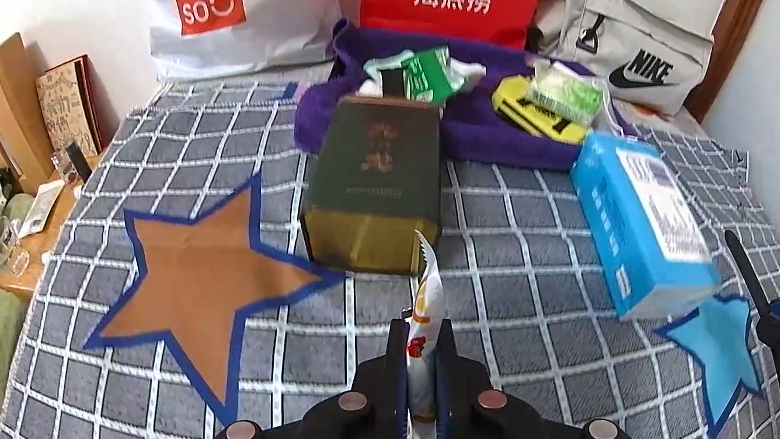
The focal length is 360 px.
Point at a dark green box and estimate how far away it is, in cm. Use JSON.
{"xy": [378, 190], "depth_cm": 19.9}
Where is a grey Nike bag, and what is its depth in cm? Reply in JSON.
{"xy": [627, 49], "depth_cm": 40.2}
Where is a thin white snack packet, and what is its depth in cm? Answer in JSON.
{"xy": [426, 301], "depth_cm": 10.7}
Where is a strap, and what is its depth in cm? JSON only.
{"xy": [591, 33], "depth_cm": 40.4}
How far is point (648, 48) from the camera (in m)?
0.399
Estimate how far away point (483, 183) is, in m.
0.300
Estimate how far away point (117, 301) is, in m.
0.187
